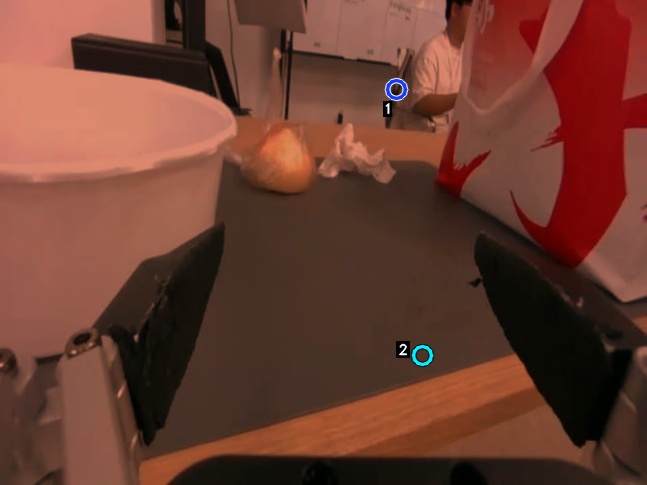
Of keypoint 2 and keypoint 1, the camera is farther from keypoint 1.
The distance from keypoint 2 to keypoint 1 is 222.1 cm.
